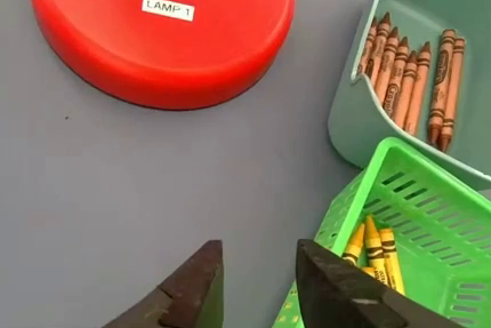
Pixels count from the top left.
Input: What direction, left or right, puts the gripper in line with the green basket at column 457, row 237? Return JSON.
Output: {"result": "right"}
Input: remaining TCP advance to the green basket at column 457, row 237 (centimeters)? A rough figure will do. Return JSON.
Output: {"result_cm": 8}
